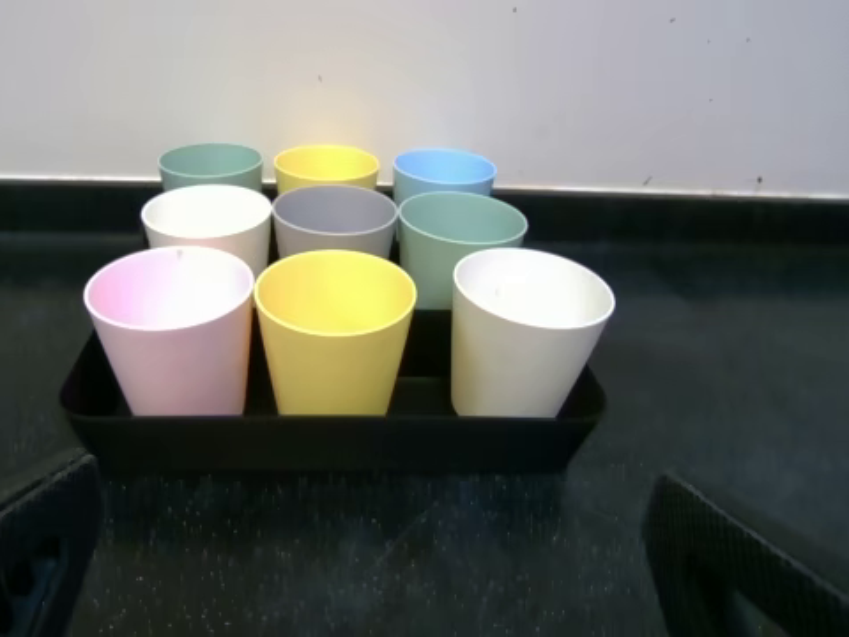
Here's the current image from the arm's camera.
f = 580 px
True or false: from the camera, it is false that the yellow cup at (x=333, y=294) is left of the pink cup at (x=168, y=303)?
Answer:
true
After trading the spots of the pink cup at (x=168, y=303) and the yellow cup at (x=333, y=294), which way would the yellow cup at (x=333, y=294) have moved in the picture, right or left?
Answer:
left
